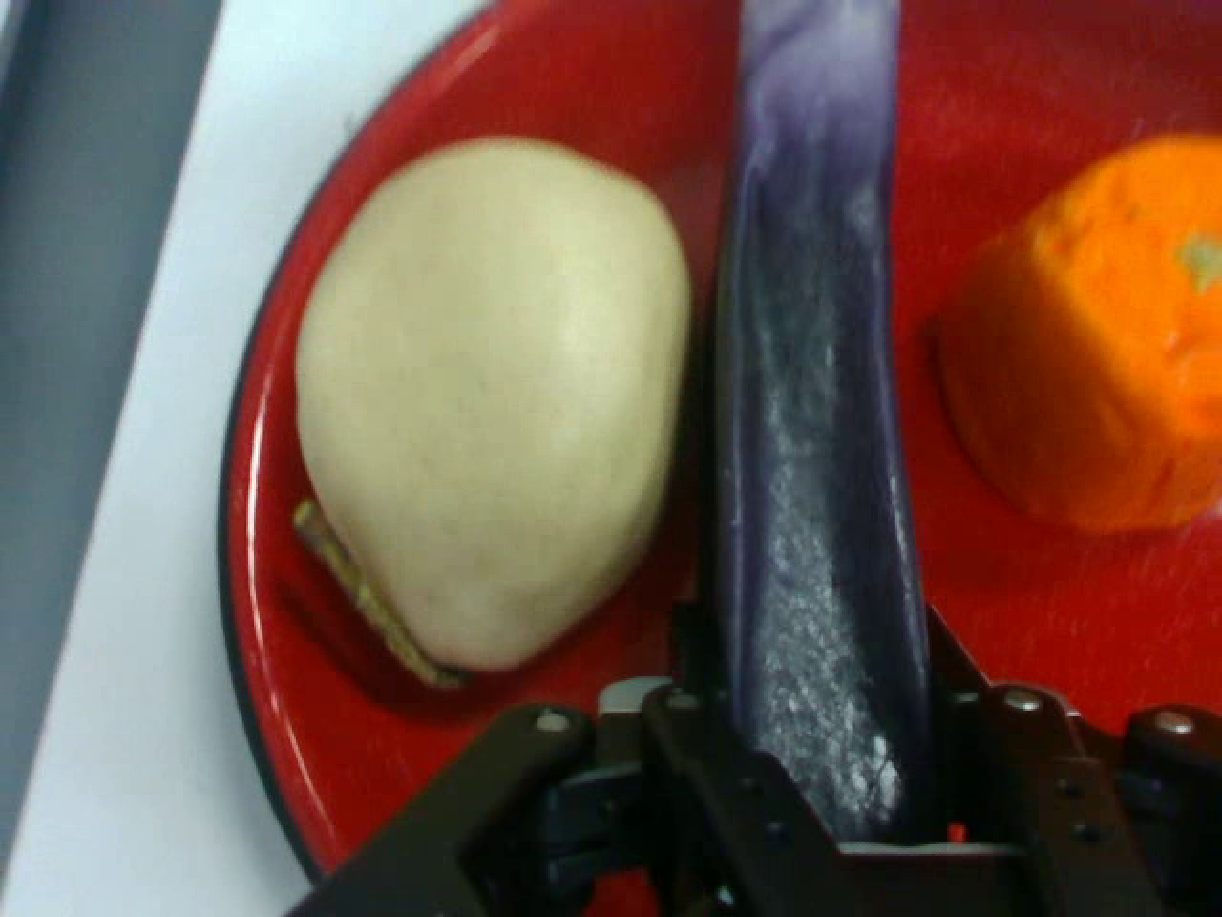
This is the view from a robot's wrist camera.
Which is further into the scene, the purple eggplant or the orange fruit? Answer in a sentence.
When the purple eggplant and the orange fruit are compared by camera distance, the farther is the orange fruit.
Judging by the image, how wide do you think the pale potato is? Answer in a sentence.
From the image, the width of the pale potato is estimated at 7.0 cm.
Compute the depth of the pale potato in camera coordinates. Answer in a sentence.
The z-distance from the camera to the pale potato is 19.2 cm.
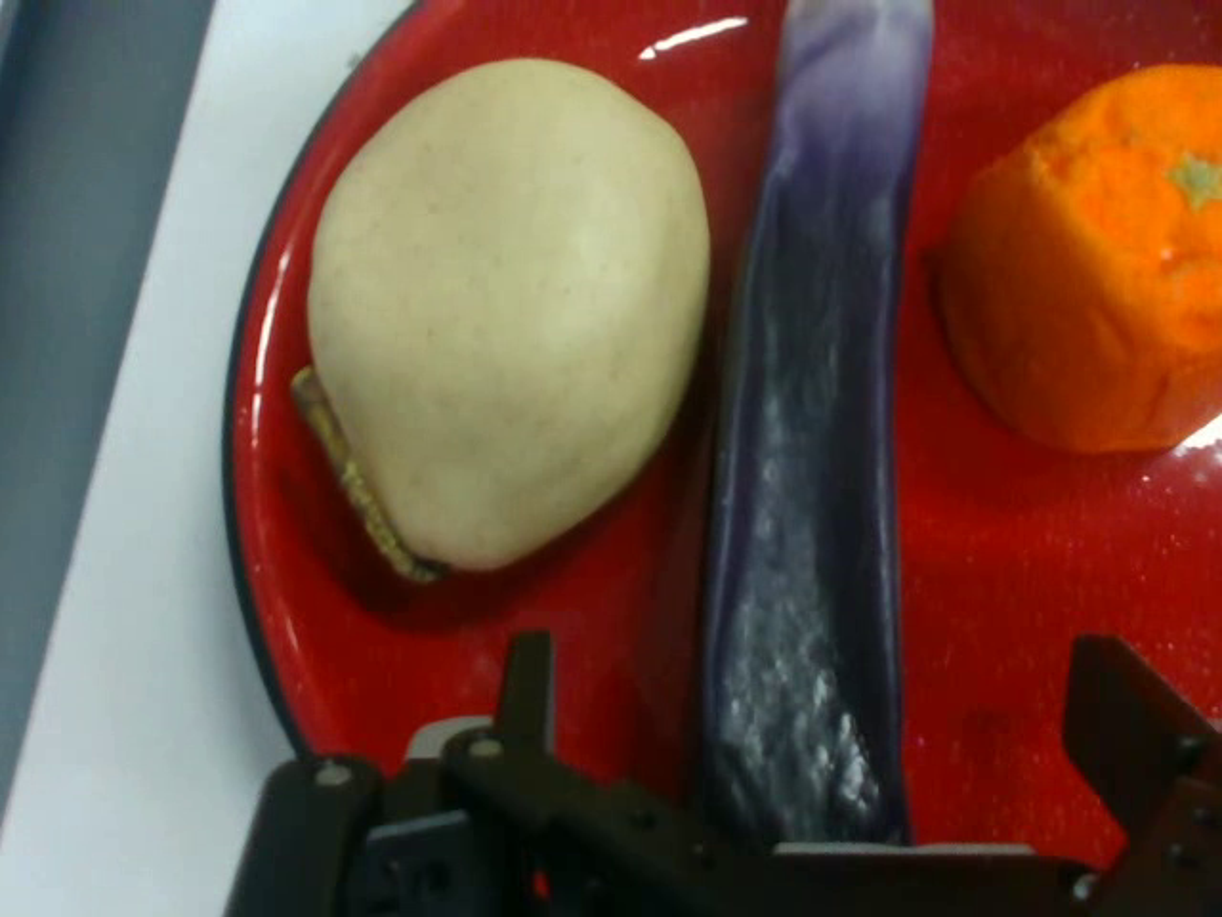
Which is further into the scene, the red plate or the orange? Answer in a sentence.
When the red plate and the orange are compared by camera distance, the farther is the red plate.
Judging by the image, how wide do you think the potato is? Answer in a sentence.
From the image, the width of the potato is estimated at 7.3 cm.
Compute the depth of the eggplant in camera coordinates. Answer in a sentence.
The z-distance from the camera to the eggplant is 19.9 cm.
